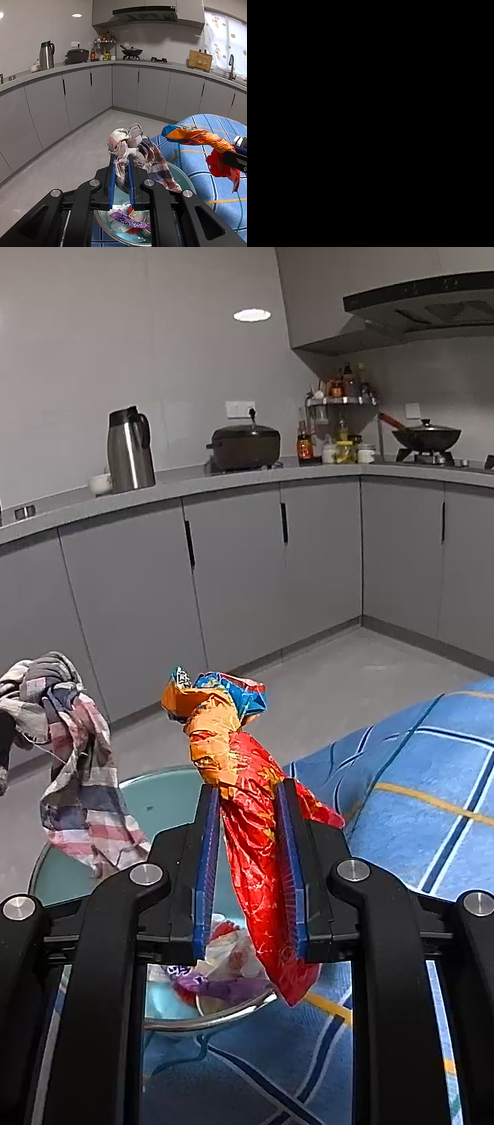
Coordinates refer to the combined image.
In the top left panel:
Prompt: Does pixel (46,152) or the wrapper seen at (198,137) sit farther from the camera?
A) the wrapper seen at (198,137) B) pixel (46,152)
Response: B

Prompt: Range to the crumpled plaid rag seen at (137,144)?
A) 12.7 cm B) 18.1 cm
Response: A

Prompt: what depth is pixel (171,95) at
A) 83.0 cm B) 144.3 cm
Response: B

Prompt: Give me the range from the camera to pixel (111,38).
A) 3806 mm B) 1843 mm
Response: B

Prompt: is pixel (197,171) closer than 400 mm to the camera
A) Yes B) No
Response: A

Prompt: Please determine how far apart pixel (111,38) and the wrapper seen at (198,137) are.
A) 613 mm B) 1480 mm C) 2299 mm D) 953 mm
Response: C

